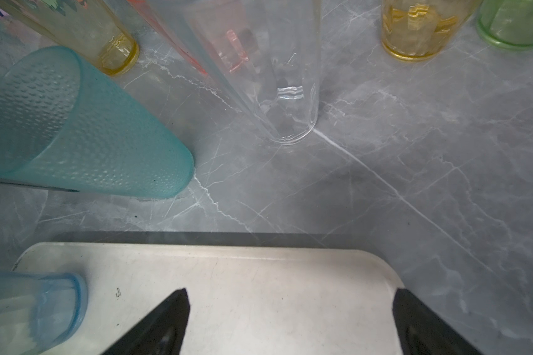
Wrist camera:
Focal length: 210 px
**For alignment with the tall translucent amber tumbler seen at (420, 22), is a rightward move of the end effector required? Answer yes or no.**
Yes

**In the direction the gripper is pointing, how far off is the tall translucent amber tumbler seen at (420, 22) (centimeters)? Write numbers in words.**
Fourteen centimetres

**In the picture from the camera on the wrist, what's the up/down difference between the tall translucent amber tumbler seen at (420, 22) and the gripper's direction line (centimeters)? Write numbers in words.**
Up twelve centimetres

